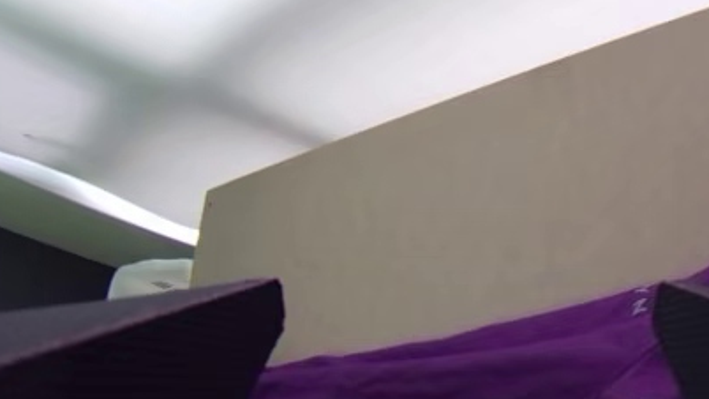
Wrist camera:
Please verify whether the lens is less than 8 in from point (664, 99). Answer yes or no.
no
What depth does the camera see point (482, 9) at? A rough figure will do.
Point (482, 9) sits about 21 in away.
Of point (475, 195) and point (318, 115), which one is farther from the camera?
Point (318, 115), it's more distant.
i need the depth for point (140, 309)
A rough figure will do.
Roughly 3 in.
